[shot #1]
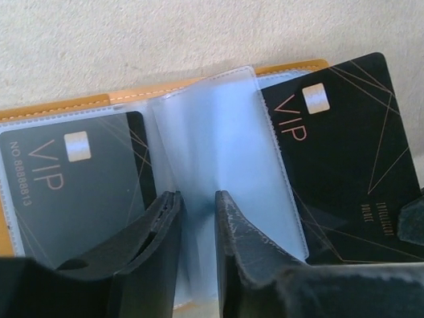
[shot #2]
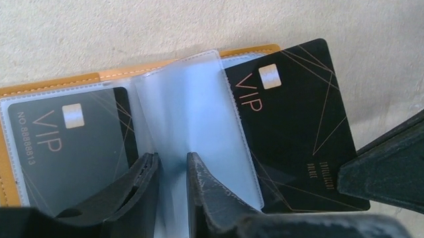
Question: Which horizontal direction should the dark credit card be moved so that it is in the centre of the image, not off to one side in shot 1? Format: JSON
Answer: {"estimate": "left"}

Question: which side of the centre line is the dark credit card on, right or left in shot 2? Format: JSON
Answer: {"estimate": "right"}

